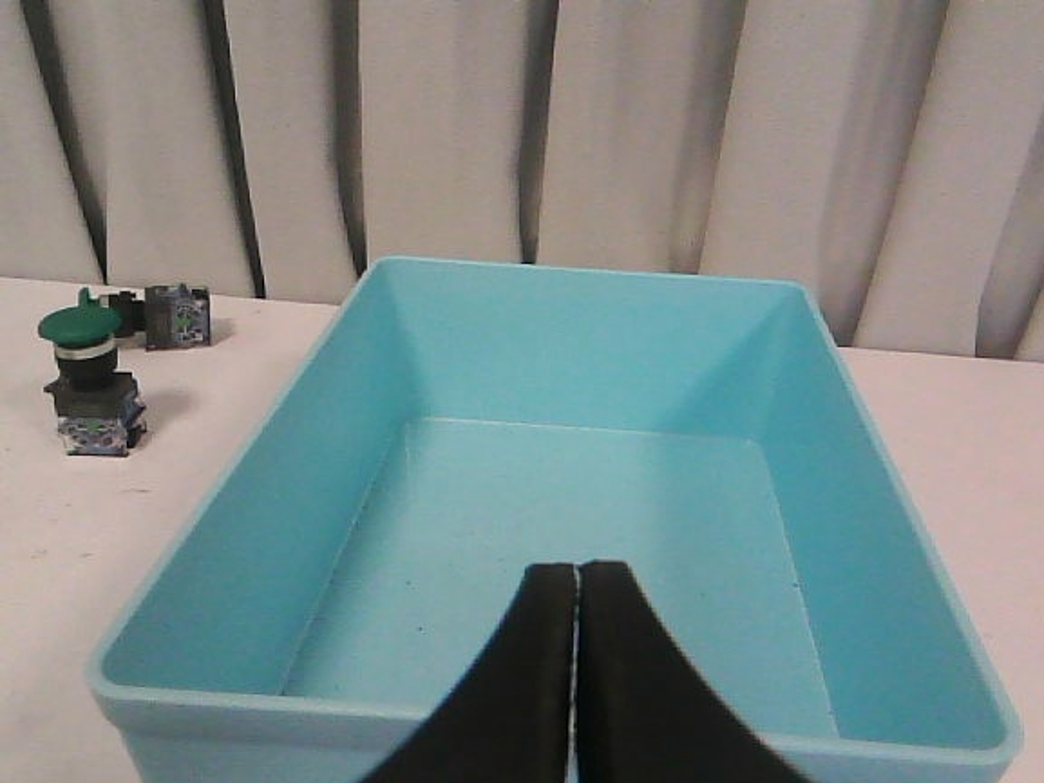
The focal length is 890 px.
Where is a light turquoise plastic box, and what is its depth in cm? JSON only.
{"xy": [489, 420], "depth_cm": 52.8}
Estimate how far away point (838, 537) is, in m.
0.370
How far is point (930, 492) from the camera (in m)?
0.498
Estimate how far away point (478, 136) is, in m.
0.587
